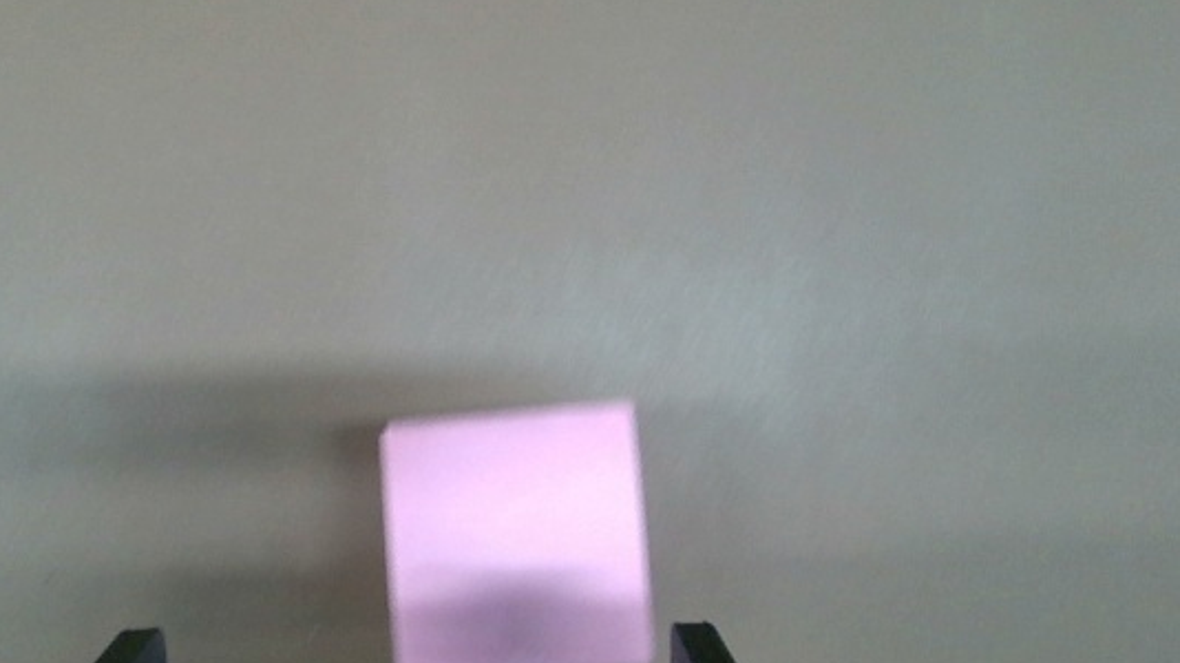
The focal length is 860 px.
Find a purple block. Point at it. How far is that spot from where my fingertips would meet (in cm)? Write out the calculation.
Where the fingertips would meet: at (422, 637), depth ≈ 16.4 cm
Purple block: at (513, 509), depth ≈ 20.1 cm
Forward = object depth - fingertip depth = 20.1 - 16.4 = 3.7 cm
Right of the fingertips ≈ 1.9 cm
Down from the fingertips ≈ -1.7 cm
Straight-line distance = √(forward² + right² + down²) = √(3.7² + 1.9² + (-1.7)²) = 4.5 cm
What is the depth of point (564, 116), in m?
0.265
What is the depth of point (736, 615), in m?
0.255
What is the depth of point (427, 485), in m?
0.202
